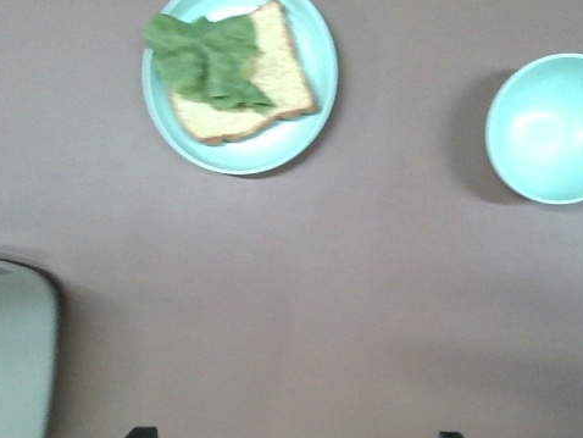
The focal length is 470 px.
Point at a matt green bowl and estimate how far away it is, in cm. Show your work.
Location: (564, 120)
Edges: (563, 54), (563, 203)
Size in the image = 203 - 54 = 149 px
Real size ≈ 13.6 cm
Distance = focal length * real size / size in the image = 470 * 13.6 / 149 = 42.9 cm
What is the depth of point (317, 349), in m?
0.533
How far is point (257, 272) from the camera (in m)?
0.529
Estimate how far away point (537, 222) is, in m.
0.494
